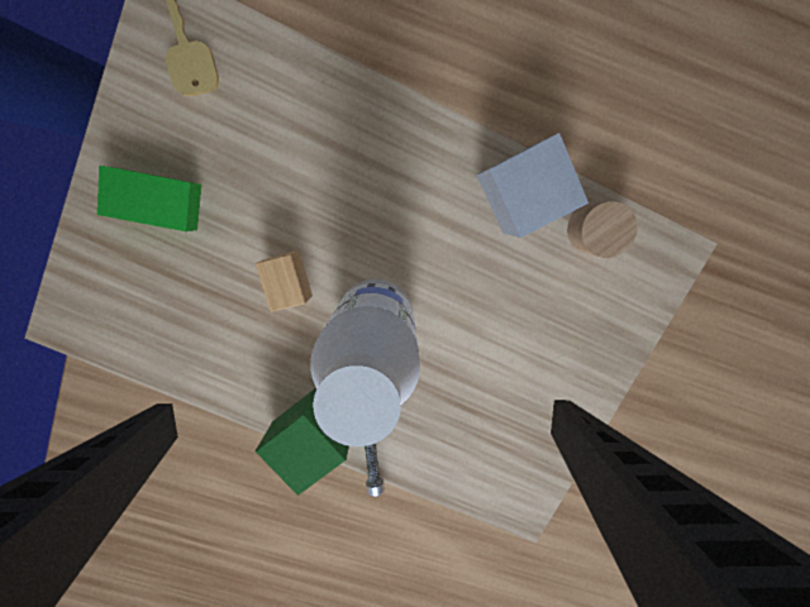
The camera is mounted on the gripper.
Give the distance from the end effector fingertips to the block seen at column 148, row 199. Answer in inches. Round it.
8
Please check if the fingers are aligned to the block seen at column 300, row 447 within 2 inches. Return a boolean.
False
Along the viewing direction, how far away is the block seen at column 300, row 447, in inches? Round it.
10
